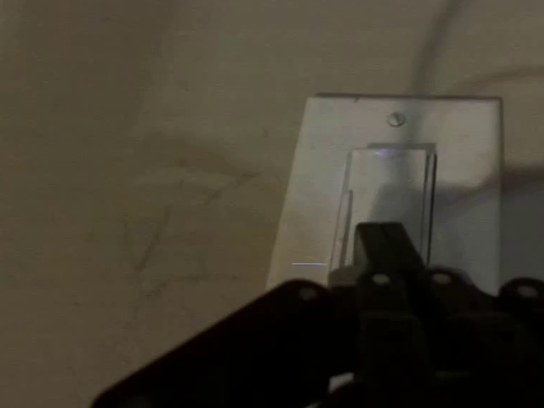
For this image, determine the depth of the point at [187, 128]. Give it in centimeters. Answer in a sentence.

The camera sees the point at [187, 128] at a depth of 25.2 centimeters.

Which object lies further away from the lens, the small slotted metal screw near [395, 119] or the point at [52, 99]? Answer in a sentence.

Of the two, the small slotted metal screw near [395, 119] and the point at [52, 99], the farther is the point at [52, 99].

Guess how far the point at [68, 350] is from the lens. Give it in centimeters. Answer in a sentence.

The estimated depth of the point at [68, 350] from the camera is 21.0 centimeters.

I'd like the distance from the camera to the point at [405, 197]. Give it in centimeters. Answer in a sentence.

The camera is separated from the point at [405, 197] by 20.1 centimeters.

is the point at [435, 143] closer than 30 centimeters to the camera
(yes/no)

yes

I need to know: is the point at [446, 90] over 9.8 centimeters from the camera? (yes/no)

yes

